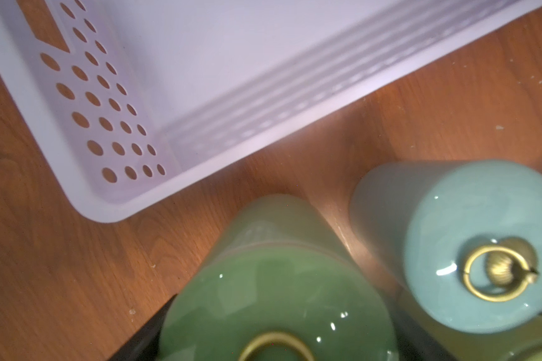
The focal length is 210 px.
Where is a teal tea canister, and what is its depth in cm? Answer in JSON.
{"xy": [467, 227], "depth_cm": 9.1}
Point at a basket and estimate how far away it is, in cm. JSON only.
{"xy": [193, 73], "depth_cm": 17.3}
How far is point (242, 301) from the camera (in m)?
0.061
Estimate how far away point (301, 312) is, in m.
0.061
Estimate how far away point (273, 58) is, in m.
0.172
